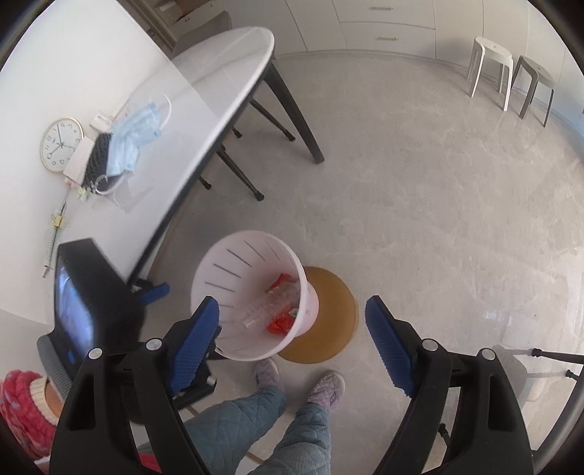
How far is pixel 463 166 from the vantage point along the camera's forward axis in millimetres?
821

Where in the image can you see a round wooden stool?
(329, 314)

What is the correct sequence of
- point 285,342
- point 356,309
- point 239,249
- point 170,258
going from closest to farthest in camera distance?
1. point 285,342
2. point 239,249
3. point 356,309
4. point 170,258

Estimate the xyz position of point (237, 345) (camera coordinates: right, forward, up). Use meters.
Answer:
(-0.112, 0.421, -0.218)

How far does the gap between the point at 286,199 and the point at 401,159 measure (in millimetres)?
604

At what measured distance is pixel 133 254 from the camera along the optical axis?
21.7cm

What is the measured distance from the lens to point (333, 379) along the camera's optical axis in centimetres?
72.2

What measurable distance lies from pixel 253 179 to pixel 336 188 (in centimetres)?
46.8

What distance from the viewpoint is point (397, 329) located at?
7.8cm

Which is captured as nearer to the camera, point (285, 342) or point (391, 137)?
point (285, 342)

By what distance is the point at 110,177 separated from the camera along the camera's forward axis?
0.30 m

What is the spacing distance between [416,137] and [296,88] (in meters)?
0.97

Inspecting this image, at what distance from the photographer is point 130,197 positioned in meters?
0.27

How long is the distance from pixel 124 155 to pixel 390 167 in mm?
1025

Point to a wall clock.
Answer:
(60,144)

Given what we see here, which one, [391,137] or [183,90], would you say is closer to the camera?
[183,90]

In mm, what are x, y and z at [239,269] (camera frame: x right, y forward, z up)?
(-126, 526, -69)

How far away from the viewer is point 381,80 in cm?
117.6

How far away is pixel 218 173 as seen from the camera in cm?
133.1
